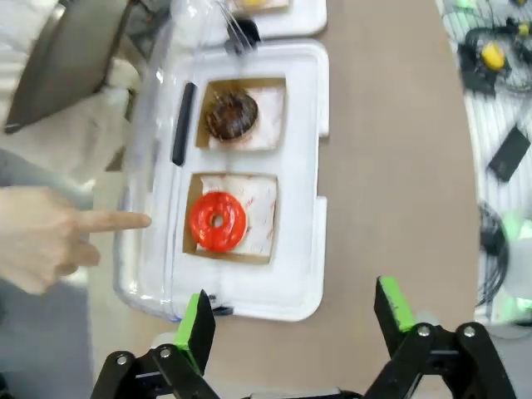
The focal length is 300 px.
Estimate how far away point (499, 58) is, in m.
0.501
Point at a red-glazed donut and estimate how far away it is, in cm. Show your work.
Pixel: (217, 204)
Edge pixels: (218, 192), (218, 252)
Span in pixels = 252 − 192 = 60 px
True span ≈ 9.1 cm
Distance = focal length × true span ÷ span in pixels = 300 × 9.1 ÷ 60 = 45.5 cm
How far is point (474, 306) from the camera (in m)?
0.364
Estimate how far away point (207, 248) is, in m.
0.448
